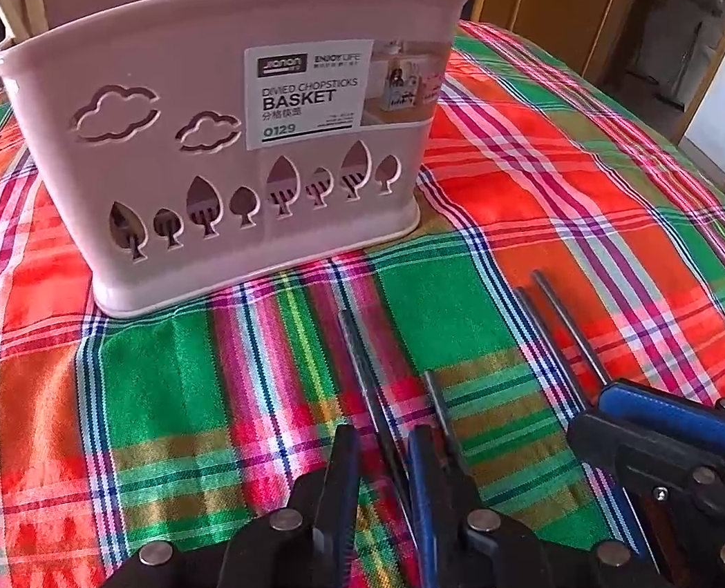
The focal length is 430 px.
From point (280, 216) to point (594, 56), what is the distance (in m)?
1.81

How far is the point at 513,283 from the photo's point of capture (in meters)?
0.17

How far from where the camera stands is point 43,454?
4.16 inches

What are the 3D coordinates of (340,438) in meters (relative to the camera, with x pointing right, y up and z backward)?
(-0.006, -0.038, -0.109)

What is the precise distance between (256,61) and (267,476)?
118mm

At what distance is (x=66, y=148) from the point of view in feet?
0.30

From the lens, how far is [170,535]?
0.326 feet

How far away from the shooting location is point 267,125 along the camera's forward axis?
120 millimetres

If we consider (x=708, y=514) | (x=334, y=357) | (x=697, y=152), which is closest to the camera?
(x=708, y=514)

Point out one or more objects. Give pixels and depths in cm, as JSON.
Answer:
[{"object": "pink basket", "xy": [225, 122], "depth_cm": 11.3}]

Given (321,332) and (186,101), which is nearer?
(186,101)

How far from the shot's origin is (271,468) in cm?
11.6

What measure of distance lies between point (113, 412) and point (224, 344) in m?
0.05

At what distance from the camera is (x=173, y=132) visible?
0.11 metres

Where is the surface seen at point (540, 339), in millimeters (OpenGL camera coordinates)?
(69, -17, -154)

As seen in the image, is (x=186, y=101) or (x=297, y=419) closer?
(x=186, y=101)

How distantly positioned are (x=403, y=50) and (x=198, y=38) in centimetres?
6.2

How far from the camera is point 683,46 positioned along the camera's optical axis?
92.73 inches
